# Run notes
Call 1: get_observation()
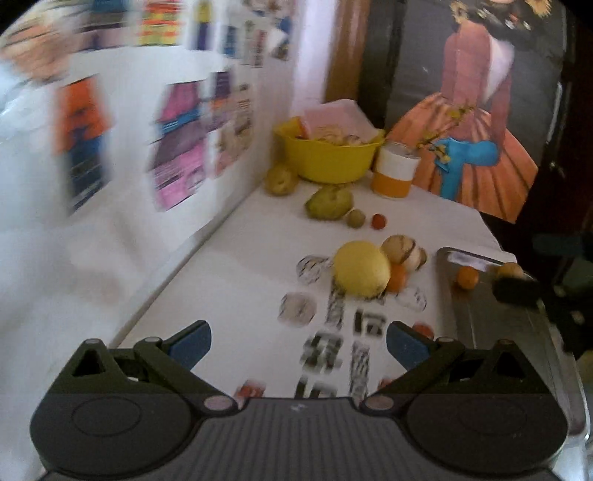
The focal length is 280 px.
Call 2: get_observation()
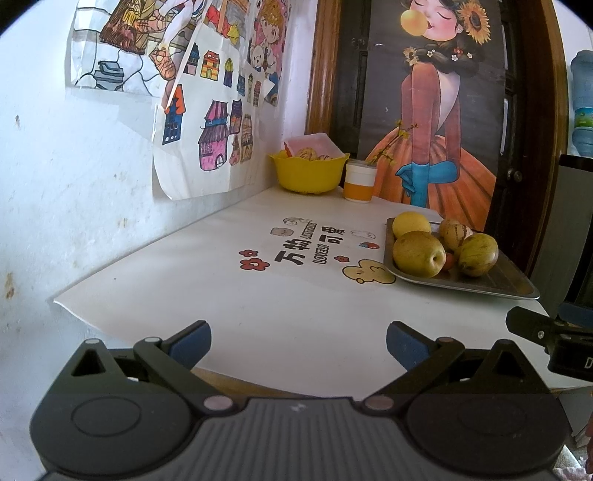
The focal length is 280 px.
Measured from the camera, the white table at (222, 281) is two hundred thirty-nine millimetres away.
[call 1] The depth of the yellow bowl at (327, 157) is four hundred forty-three millimetres.
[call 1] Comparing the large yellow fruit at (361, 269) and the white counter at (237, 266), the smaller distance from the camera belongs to the large yellow fruit.
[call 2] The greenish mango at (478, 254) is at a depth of two hundred eighty millimetres.
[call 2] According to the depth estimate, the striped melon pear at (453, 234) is three hundred seventy-four millimetres from the camera.
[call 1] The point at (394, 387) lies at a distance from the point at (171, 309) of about two hundred sixteen millimetres.
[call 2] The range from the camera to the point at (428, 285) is two hundred seventy-one millimetres.
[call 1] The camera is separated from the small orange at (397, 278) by two hundred eighty-four millimetres.
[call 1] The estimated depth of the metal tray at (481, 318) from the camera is two hundred sixty-eight millimetres.
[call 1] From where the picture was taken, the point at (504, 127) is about six hundred twenty millimetres away.
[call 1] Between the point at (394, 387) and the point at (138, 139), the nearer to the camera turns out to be the point at (394, 387).
